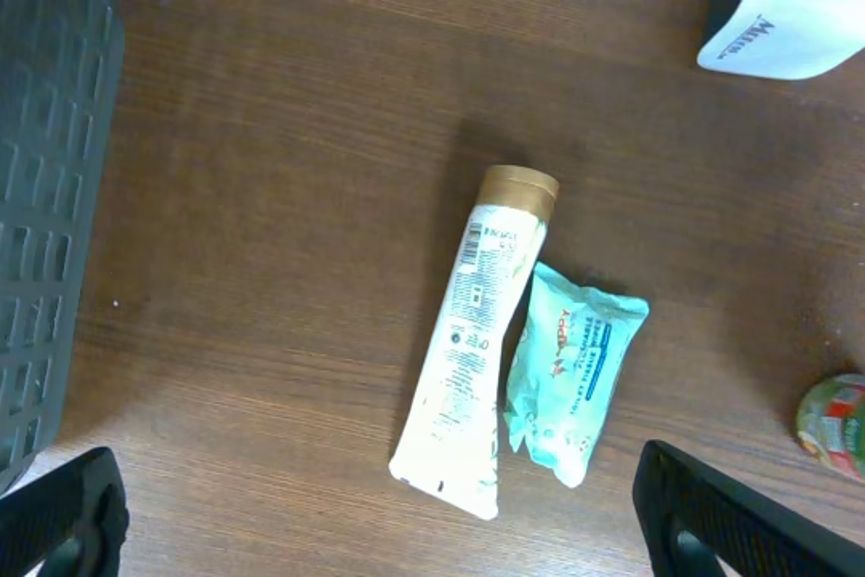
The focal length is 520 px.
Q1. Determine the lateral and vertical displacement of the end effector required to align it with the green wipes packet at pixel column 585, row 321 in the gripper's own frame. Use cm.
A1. right 12.5 and down 8.6

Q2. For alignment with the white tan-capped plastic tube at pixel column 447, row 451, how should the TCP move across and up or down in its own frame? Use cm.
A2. right 4.1 and down 16.1

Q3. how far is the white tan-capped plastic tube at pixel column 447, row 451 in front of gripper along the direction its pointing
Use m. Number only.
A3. 0.176

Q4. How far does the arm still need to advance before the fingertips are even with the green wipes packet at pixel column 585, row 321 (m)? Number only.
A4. 0.209

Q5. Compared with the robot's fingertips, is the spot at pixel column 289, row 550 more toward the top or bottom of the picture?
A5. bottom

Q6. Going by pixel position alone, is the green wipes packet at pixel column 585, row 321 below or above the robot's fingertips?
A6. above

